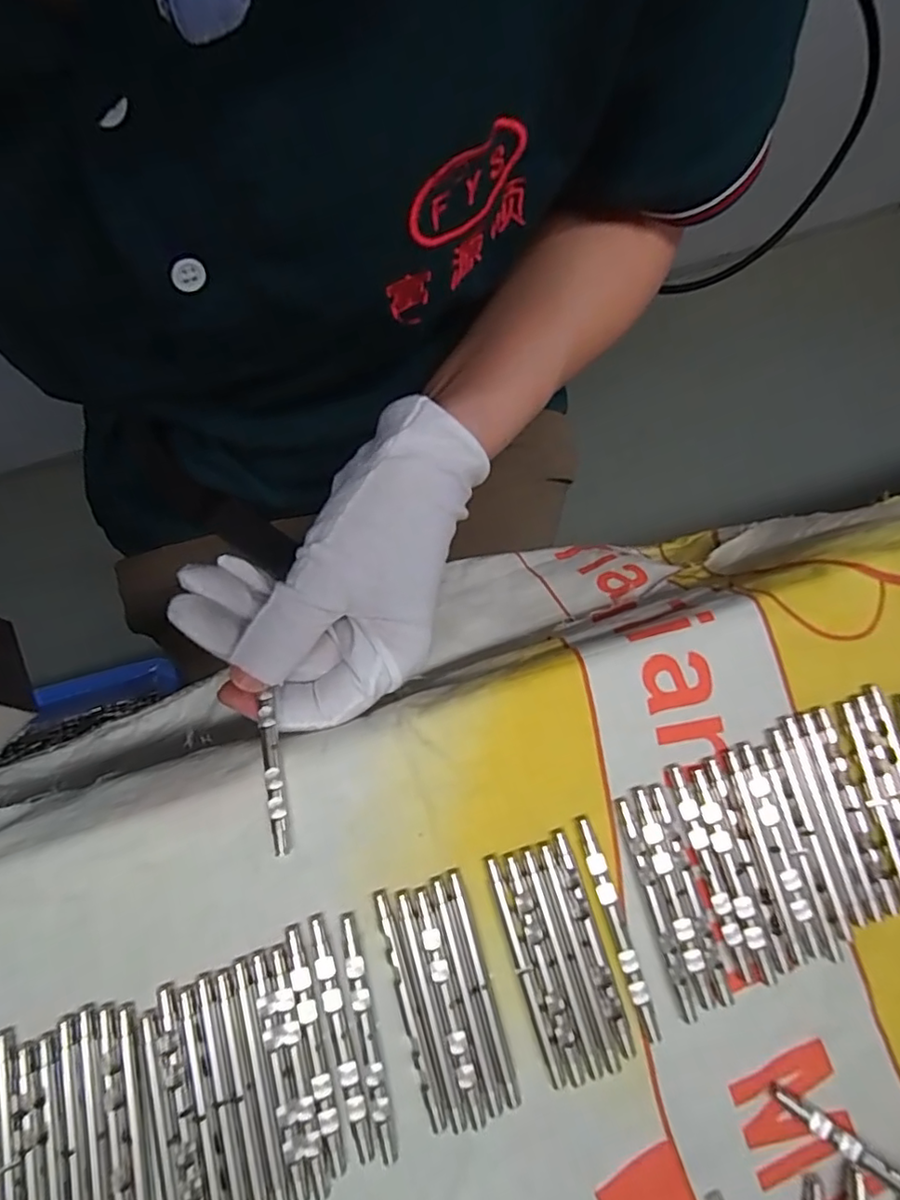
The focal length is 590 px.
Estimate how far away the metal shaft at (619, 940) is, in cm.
19.2
